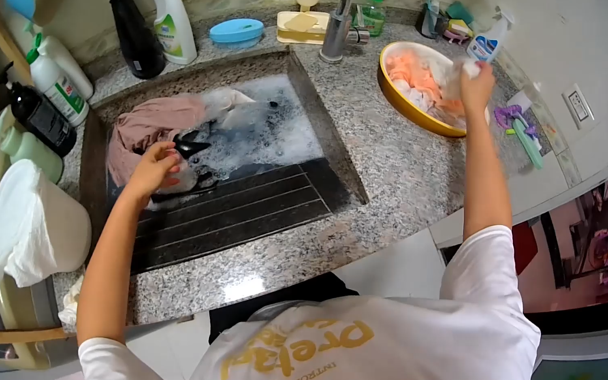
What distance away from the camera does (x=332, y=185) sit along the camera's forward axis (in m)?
0.457

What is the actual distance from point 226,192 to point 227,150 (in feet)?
0.326

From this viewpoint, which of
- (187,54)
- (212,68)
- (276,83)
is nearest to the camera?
(187,54)

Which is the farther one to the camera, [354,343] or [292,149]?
[292,149]

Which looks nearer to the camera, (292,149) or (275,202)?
(275,202)

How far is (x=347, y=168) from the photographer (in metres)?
0.453

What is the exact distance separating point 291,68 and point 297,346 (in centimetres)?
57.4

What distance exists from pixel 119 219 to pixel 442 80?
69.1cm

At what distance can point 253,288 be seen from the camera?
1.050ft

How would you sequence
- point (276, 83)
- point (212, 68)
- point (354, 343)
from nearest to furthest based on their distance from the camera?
point (354, 343)
point (212, 68)
point (276, 83)

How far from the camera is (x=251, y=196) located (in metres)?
0.452

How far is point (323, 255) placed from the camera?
352 mm

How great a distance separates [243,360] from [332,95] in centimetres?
45.0

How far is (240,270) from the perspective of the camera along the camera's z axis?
0.327 meters

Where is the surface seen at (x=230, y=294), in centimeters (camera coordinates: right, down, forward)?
(-10.1, 14.5, 31.3)

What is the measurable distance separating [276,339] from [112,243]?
0.796 feet

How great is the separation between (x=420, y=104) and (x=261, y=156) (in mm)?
370

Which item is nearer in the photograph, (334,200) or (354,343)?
(354,343)

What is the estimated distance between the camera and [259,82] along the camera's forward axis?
58.2 centimetres

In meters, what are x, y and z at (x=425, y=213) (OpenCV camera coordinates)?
(0.213, 0.040, 0.399)

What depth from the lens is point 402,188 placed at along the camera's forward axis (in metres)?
0.407

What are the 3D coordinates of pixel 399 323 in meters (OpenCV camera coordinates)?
(0.101, 0.138, 0.219)

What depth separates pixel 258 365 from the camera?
0.702ft
